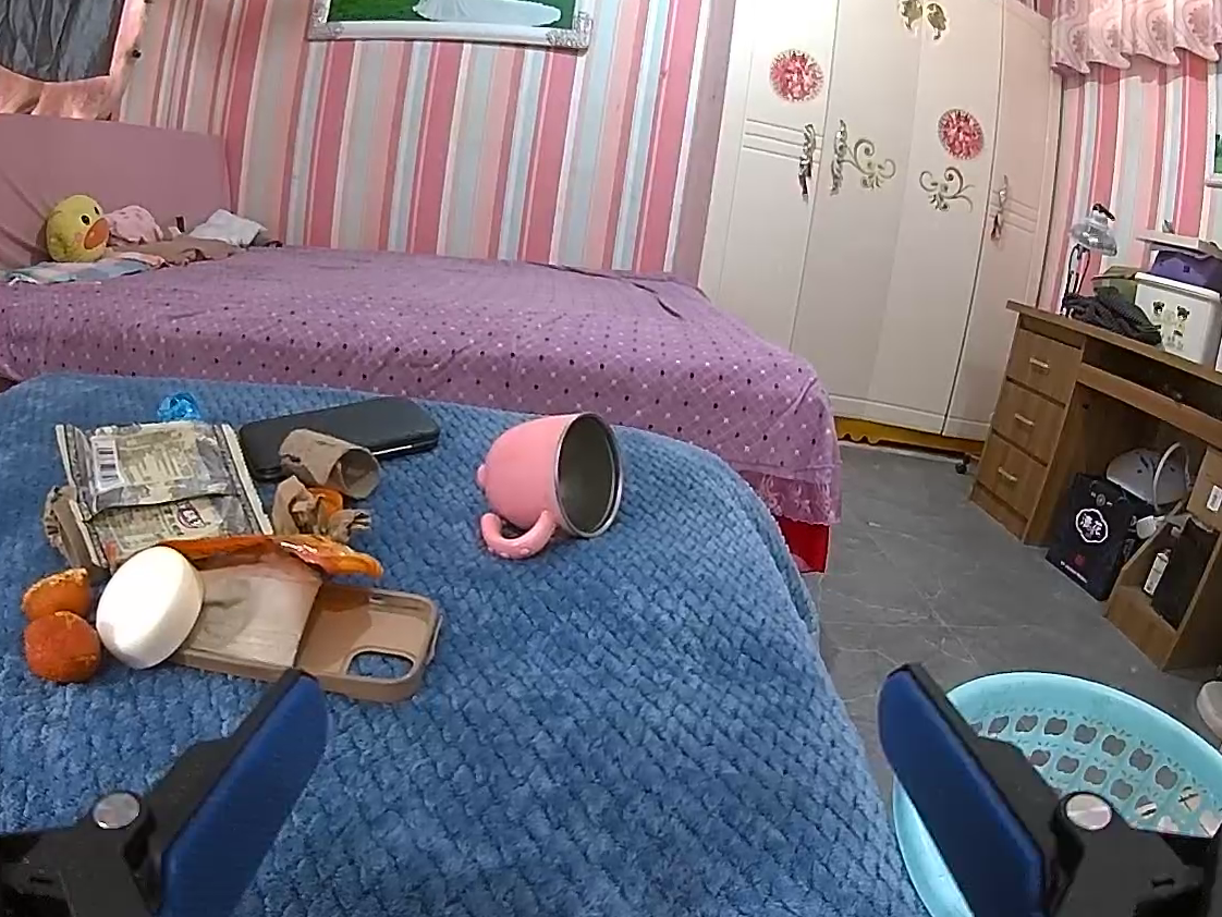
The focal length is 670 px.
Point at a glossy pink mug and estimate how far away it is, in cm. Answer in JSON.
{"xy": [554, 494], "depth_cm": 39.0}
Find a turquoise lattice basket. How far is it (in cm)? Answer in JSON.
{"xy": [1088, 740], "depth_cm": 30.9}
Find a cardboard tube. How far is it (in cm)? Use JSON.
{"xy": [331, 462], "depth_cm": 40.0}
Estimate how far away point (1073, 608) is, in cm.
147.7
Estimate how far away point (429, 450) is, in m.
0.52
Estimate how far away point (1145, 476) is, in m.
1.52
